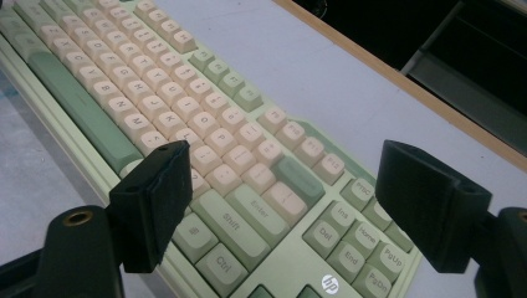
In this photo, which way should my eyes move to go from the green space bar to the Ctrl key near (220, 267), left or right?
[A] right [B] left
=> [A]
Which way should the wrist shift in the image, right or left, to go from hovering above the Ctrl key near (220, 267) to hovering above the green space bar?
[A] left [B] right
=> [A]
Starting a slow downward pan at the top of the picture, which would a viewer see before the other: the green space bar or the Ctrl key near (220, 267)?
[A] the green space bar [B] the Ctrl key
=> [A]
